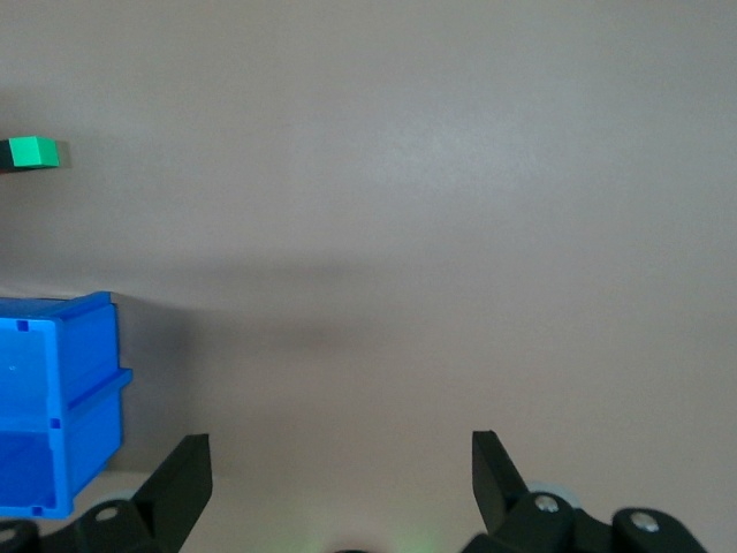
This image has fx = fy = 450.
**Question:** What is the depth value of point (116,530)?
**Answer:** 9.8 centimetres.

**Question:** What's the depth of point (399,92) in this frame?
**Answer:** 57.2 centimetres.

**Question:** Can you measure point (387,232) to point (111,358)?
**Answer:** 43.4 centimetres.

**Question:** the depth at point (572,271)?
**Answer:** 60.7 centimetres.

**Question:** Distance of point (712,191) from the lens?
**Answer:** 58.0 centimetres.

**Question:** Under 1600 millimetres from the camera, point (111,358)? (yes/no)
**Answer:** Yes.

